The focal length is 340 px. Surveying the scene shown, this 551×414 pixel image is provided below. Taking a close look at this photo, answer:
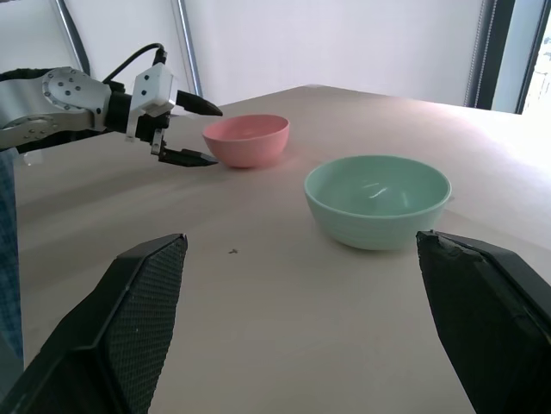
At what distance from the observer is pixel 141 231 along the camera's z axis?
1.226ft

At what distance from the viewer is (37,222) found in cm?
41.3

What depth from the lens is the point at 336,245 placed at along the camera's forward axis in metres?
0.322

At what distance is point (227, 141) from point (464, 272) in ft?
1.317

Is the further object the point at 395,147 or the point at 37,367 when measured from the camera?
the point at 395,147

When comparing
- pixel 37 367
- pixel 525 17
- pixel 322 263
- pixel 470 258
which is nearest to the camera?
pixel 37 367

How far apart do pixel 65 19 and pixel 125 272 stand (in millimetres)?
1078

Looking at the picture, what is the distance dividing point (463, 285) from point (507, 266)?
1.0cm

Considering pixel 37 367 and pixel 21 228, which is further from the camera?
pixel 21 228

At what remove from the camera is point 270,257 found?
0.315 metres

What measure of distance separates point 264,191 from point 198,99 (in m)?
0.155

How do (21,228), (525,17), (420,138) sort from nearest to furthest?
(21,228)
(420,138)
(525,17)

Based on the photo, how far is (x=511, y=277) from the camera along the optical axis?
0.066m

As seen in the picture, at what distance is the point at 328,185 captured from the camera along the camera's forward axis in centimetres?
35.0

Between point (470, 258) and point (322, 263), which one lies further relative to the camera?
point (322, 263)

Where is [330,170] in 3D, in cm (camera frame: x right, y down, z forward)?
(6.1, -3.8, 35.3)

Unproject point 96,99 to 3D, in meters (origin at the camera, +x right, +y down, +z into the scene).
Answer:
(-0.202, -0.124, 0.388)

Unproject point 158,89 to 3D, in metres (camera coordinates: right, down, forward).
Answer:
(-0.122, -0.127, 0.366)

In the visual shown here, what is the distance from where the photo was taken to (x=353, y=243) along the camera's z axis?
0.976 feet

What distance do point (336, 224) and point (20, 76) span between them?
1.209 feet

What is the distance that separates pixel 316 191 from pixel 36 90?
0.316m

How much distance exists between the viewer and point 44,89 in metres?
0.361

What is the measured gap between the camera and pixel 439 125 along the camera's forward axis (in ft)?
1.981
